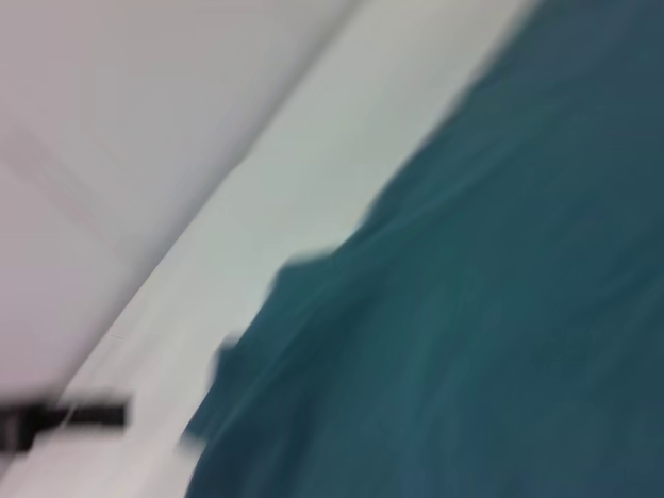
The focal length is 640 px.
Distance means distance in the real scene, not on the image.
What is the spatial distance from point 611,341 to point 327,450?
18.7 cm

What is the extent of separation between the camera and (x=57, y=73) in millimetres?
740

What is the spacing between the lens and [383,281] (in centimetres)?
49.6

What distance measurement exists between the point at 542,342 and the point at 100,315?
0.60 m

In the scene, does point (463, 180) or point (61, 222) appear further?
point (61, 222)

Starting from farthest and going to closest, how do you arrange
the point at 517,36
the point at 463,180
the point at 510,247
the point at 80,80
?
the point at 80,80, the point at 517,36, the point at 463,180, the point at 510,247

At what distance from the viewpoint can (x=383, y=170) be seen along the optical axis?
0.62 metres

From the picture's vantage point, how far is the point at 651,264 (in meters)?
0.36

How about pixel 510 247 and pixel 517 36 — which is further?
pixel 517 36

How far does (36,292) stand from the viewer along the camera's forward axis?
2.496 ft

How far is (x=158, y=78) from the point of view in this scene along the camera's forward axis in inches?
31.66

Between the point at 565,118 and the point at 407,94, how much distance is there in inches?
9.28

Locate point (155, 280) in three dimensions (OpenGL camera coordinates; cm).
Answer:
(-21.6, -3.9, -79.6)

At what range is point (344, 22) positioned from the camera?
946 mm

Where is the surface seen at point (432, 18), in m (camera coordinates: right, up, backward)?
(0.124, 0.284, -0.798)

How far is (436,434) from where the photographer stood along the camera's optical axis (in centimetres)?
37.1

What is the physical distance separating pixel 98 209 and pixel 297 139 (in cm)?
25.5

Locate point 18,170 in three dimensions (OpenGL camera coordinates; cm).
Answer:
(-35.2, 8.8, -73.4)

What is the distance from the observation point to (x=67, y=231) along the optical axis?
77.0cm

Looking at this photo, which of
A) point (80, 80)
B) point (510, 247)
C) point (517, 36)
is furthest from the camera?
point (80, 80)

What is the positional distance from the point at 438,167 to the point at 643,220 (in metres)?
0.20

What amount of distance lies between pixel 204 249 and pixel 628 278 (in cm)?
51.2

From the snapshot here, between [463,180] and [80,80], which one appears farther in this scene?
[80,80]
